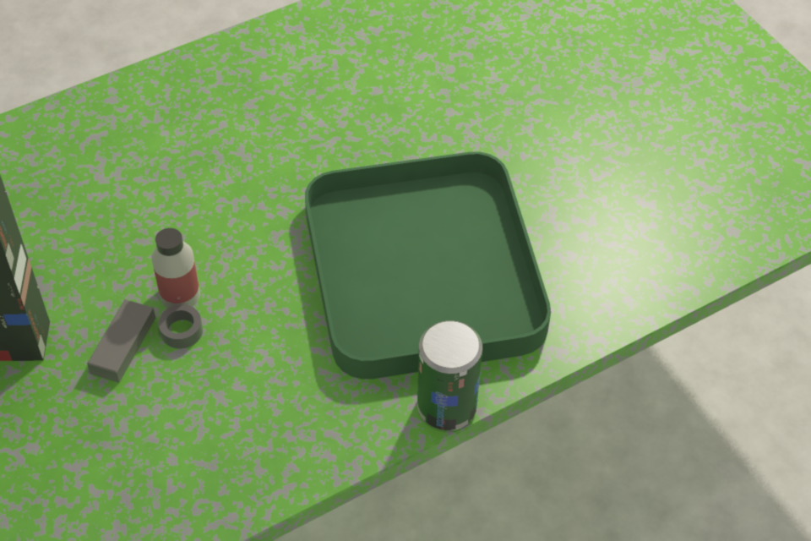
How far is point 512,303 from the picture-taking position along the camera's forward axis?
1601 millimetres

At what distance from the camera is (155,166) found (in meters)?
1.731

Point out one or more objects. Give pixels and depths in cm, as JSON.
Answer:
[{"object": "tray", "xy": [423, 260], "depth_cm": 163.9}]

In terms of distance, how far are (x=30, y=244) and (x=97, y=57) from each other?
119.9 cm

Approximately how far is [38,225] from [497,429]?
0.887m

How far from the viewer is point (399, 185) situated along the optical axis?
1.711 metres

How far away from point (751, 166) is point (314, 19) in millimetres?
626

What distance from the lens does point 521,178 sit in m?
1.724

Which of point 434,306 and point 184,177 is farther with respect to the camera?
point 184,177

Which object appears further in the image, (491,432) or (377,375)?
(491,432)

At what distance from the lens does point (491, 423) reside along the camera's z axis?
1526mm

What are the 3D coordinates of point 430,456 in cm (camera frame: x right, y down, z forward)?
(2.7, 20.3, 150.2)

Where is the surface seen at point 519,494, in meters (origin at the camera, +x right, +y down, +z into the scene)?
(0.180, 0.354, 2.174)

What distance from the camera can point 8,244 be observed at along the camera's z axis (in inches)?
55.34

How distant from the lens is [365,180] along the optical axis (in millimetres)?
1700

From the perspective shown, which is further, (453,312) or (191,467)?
(453,312)

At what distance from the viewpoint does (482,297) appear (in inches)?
63.26

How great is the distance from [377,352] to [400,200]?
0.228 meters
